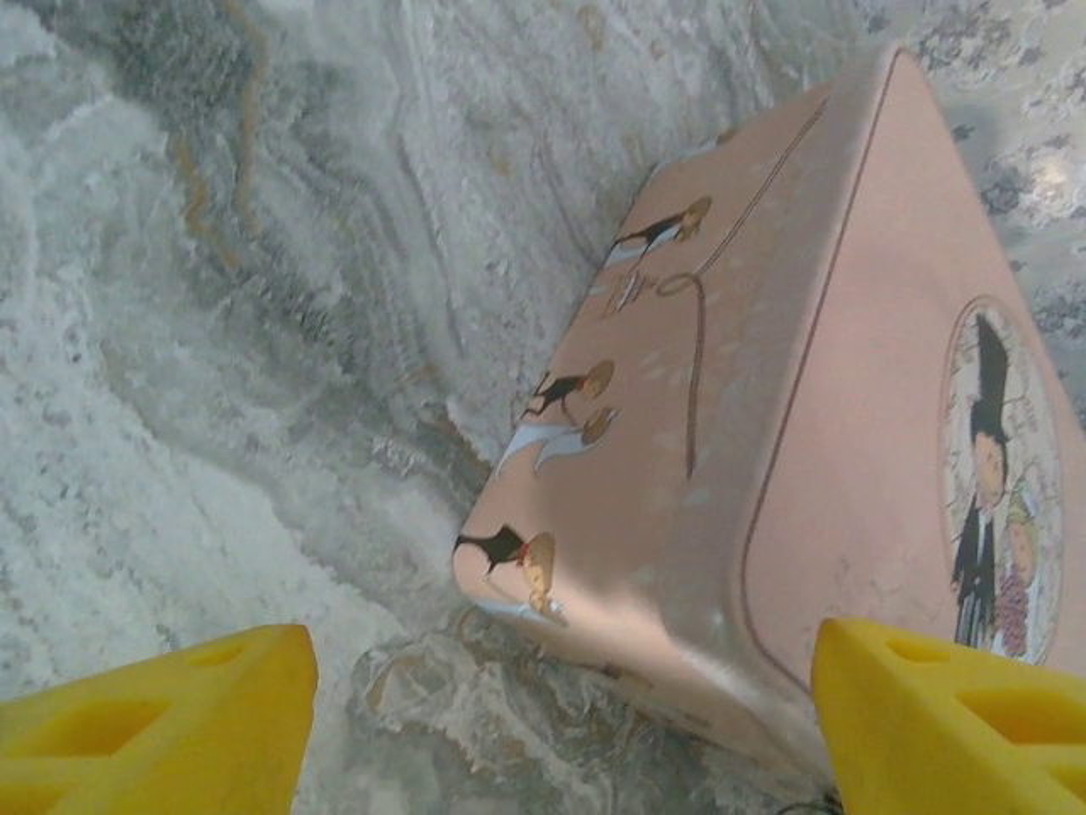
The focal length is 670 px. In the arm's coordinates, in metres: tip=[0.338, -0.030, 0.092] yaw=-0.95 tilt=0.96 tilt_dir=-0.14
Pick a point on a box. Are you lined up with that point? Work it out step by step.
Box: at (762, 425)
Where the gripper would land if lowered vertically: (315, 606)
Offset right in the picture ≈ 0.045 m
Offset up in the picture ≈ 0.035 m
Picture right, in the arm's axes = (cos(yaw), sin(yaw)) = (cos(-0.95), sin(-0.95)) = (0.582, -0.813)
Picture up, in the arm's axes = (-sin(yaw), cos(yaw)) = (0.813, 0.582)
Move = offset right × picture right + offset up × picture up = 0.045 × (0.582, -0.813) + 0.035 × (0.813, 0.582) = (0.055, -0.016) m
Target = tip + move = (0.338, -0.030) + (0.055, -0.016) = (0.393, -0.046) m
Distance to move = √(0.055² + (-0.016)²) = 0.057 m
Lined up (within 0.02 m)? 0.057 ≥ 0.02, so no
